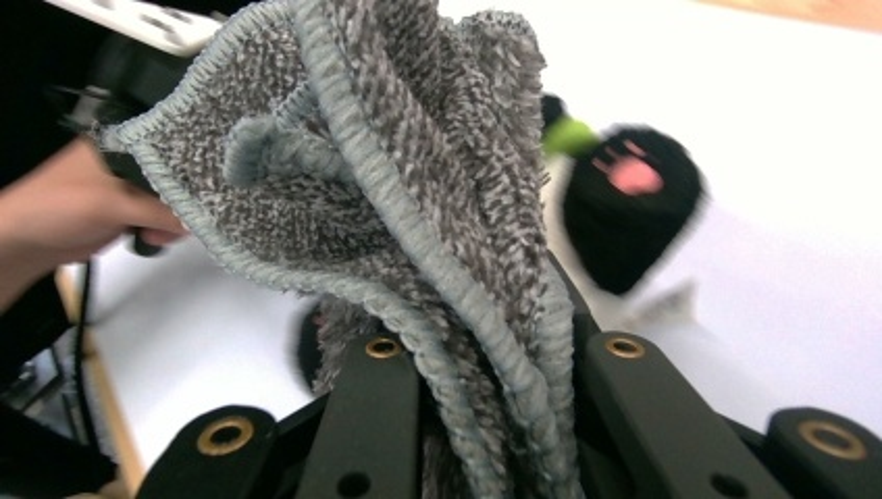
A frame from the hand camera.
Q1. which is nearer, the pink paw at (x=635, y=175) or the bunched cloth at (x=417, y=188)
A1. the bunched cloth

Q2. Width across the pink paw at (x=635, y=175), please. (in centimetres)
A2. 1.2 centimetres

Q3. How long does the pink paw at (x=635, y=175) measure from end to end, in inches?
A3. 0.7 inches

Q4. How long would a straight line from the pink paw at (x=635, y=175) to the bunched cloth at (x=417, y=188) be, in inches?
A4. 4.6 inches

